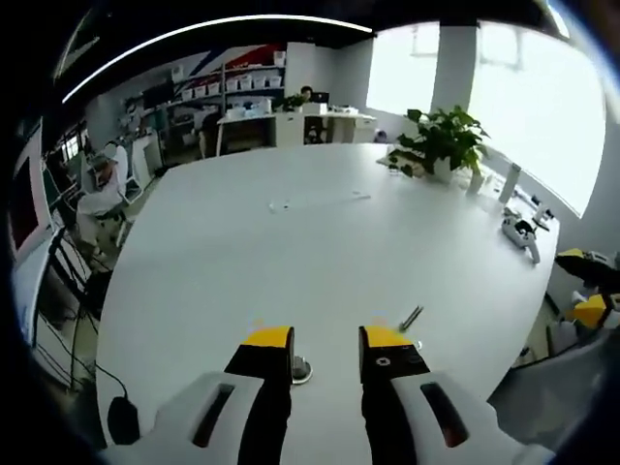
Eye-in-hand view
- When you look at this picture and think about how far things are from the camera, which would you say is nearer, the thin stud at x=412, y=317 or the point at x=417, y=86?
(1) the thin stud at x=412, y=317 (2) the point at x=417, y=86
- (1)
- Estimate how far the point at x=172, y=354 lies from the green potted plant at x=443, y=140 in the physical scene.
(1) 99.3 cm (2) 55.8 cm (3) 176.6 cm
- (1)
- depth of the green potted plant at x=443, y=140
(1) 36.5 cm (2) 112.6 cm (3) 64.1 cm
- (3)
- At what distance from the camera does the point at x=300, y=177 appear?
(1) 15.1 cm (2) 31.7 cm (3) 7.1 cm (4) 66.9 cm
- (4)
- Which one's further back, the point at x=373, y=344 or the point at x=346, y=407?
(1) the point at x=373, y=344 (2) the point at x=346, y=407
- (2)
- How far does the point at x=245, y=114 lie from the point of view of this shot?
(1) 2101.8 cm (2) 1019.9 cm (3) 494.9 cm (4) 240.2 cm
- (4)
